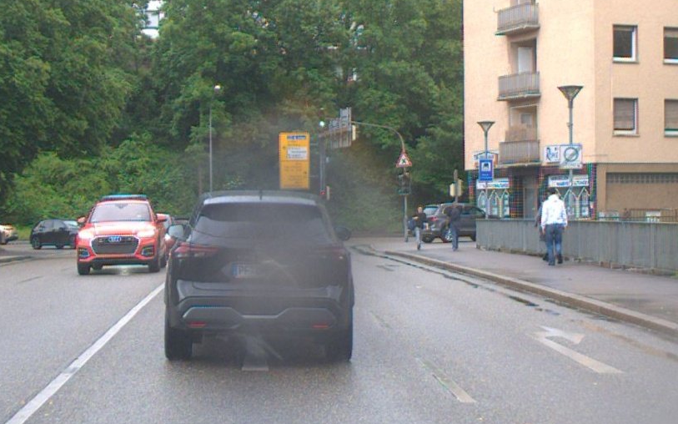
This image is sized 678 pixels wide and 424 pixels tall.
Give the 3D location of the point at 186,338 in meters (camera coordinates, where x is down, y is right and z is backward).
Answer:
(1.09, -1.39, -12.19)

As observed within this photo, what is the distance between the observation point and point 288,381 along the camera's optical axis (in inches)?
454

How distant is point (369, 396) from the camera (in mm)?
10601

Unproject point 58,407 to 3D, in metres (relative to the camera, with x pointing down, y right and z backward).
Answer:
(1.35, -2.04, -9.75)

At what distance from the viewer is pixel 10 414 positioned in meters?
9.50

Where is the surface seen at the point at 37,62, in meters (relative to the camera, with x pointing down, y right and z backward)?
(-5.57, -11.80, -52.28)

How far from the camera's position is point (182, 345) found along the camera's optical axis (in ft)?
40.0

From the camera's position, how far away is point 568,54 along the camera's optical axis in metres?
57.2

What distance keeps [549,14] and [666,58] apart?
5.24 meters

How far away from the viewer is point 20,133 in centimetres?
5401

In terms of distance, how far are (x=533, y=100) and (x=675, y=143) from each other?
21.3 feet

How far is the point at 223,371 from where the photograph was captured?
39.6 ft

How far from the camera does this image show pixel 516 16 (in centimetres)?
5996

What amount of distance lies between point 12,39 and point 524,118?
23185 mm

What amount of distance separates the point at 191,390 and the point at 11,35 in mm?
45330

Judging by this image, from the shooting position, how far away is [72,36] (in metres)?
59.0

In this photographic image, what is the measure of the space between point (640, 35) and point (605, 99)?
10.2ft
